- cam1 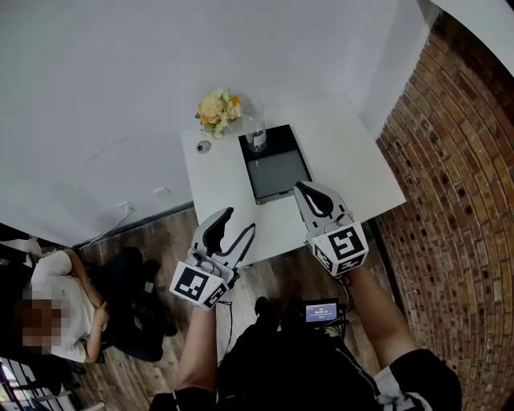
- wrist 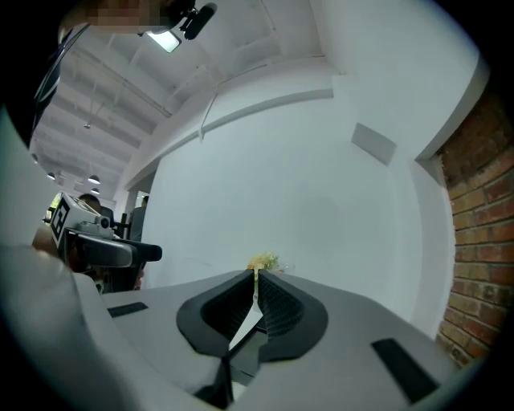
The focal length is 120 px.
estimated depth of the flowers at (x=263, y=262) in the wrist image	16 in
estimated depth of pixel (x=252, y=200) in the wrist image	27 in
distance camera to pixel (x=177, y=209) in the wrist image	39 in
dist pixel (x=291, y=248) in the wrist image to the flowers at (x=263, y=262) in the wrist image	8 in
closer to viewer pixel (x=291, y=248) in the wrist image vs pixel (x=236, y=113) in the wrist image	pixel (x=291, y=248) in the wrist image
